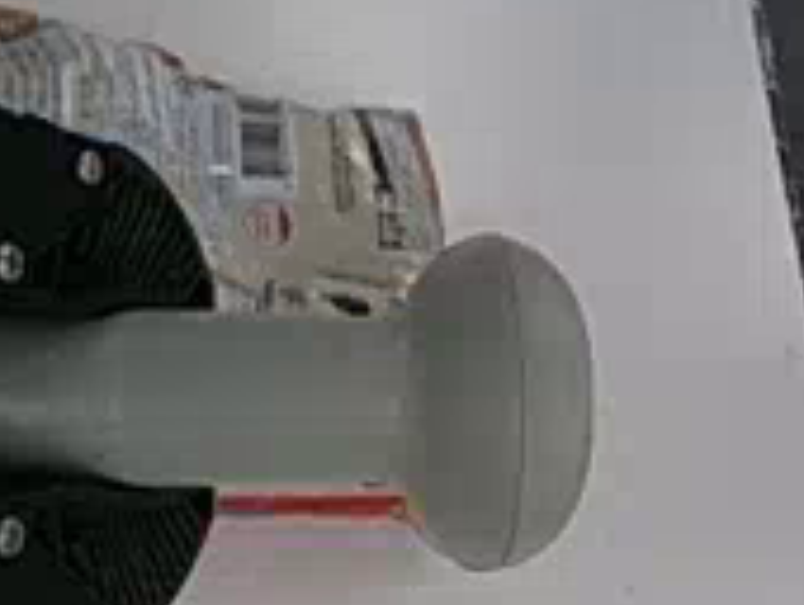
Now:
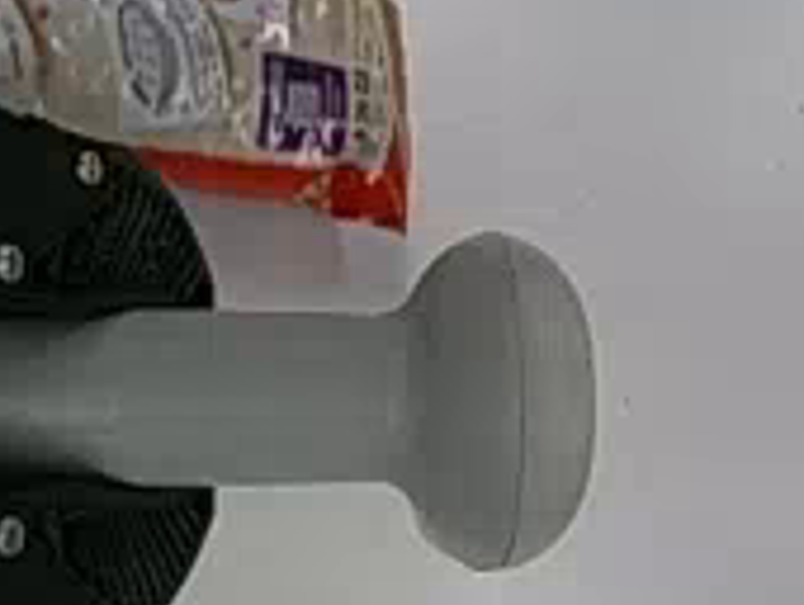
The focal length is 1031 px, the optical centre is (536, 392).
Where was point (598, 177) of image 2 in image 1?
[625, 453]
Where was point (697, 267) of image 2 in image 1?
[708, 524]
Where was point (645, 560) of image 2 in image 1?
out of view
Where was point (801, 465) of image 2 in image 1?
out of view
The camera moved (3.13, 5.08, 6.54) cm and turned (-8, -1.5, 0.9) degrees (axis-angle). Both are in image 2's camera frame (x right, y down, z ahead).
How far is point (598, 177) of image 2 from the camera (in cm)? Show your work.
Same point in image 1: (625, 453)
Lens distortion: small
Without the rotation = (625, 453) rotated by (8, 1.5, -0.9) degrees = (652, 307)
Parallax in y = 307 - 177 = 130 px
Pixels from centre = 307 - 392 = -85 px
Depth = (focal length × move down - pixels from centre × move ahead) / parallax = (1031 × 5.08 - (-85) × 6.54) / 130 = (5237.48 - (-555.9)) / 130 = 5793.38 / 130 = 44.6 cm
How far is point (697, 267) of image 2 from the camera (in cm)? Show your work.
Same point in image 1: (708, 524)
Lens distortion: small
Without the rotation = (708, 524) rotated by (8, 1.5, -0.9) degrees = (735, 377)
Parallax in y = 377 - 267 = 110 px
Pixels from centre = 377 - 392 = -15 px
Depth = (focal length × move down - pixels from centre × move ahead) / parallax = (1031 × 5.08 - (-15) × 6.54) / 110 = (5237.48 - (-98.1)) / 110 = 5335.58 / 110 = 48.5 cm
